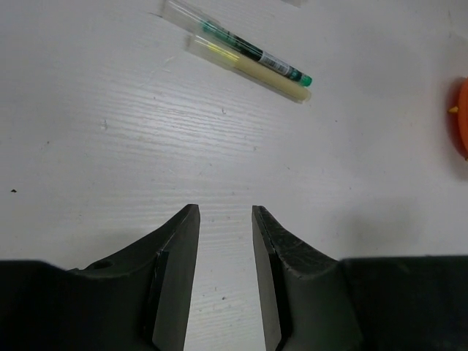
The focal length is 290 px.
the yellow highlighter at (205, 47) L-R distance from jaws	1.7 cm left
distance from fingertips to the pen at (178, 12)	15.7 cm
remaining stroke from the jaw tips to the yellow highlighter	13.6 cm
